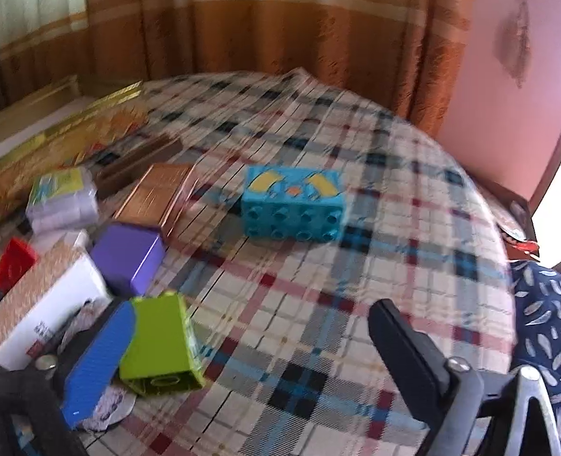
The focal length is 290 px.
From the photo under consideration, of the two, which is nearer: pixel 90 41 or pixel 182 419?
pixel 182 419

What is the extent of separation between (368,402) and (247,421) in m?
0.055

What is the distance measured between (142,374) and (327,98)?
367 millimetres

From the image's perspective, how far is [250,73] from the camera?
0.428 meters

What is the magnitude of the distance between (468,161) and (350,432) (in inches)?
33.83

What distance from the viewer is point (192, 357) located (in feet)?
0.355

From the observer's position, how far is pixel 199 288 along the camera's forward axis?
6.44 inches

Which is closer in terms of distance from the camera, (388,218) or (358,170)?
(388,218)

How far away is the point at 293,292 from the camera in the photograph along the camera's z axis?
0.537 feet

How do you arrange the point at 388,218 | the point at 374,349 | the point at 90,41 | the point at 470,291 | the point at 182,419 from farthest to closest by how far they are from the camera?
the point at 90,41, the point at 388,218, the point at 470,291, the point at 374,349, the point at 182,419

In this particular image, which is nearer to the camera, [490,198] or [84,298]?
[84,298]

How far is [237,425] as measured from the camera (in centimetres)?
10.8

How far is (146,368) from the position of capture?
100 millimetres

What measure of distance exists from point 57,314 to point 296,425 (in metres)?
0.122

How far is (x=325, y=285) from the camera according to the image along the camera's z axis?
167 mm

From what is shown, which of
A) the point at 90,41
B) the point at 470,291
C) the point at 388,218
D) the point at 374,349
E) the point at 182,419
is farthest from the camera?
the point at 90,41

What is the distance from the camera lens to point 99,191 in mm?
210

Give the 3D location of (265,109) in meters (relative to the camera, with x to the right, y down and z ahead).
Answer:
(-0.016, -0.146, 0.343)

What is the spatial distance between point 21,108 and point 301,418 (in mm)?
482

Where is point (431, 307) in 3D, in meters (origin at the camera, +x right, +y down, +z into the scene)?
(0.089, 0.046, 0.151)

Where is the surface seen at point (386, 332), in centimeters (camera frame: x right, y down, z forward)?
(3.8, 3.7, 9.4)

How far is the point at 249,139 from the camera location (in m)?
0.286

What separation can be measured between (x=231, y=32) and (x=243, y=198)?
0.636 metres
